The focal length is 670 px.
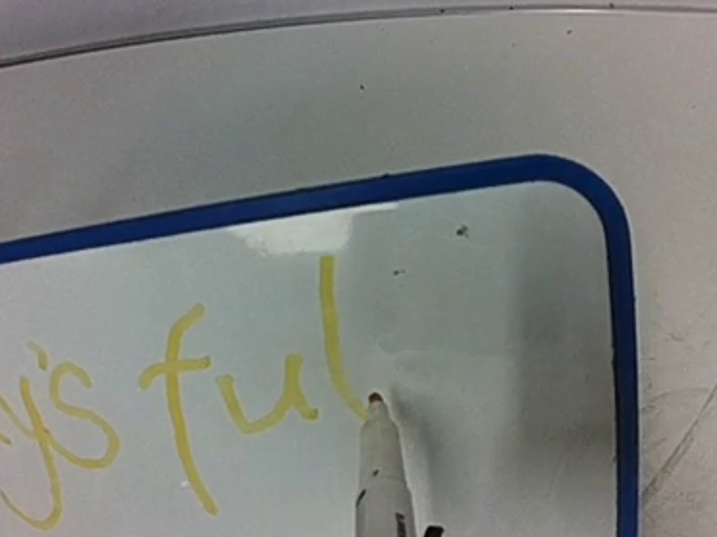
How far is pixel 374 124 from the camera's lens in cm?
46.5

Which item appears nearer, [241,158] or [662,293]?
[662,293]

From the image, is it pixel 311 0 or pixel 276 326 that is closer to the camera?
pixel 276 326

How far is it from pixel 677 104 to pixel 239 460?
1.246ft

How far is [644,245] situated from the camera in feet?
1.143

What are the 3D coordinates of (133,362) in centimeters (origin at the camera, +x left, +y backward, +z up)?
(5.9, -16.7, -2.5)

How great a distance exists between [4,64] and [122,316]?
82.0 centimetres

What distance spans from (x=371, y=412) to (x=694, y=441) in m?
0.207

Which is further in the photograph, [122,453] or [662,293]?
[662,293]

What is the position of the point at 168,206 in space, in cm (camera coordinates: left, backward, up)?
(13.7, -46.5, 4.4)

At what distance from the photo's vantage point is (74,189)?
1.671ft

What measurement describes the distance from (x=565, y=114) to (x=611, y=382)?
1.045 feet

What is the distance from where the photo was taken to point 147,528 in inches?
7.26

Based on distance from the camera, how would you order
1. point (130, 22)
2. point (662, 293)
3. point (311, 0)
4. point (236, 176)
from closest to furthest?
point (662, 293) < point (236, 176) < point (311, 0) < point (130, 22)

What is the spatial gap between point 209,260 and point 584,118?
0.338m

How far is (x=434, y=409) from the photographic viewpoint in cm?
15.7

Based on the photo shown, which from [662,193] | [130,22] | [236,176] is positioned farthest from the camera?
[130,22]

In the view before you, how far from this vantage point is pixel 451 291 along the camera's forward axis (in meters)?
0.147

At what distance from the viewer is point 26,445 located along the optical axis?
0.183 m

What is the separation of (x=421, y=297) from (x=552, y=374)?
0.036 m

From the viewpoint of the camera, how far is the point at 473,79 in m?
0.470

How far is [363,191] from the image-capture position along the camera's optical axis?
0.143 metres

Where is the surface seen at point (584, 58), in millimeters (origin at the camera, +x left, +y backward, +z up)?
(-168, -457, 156)
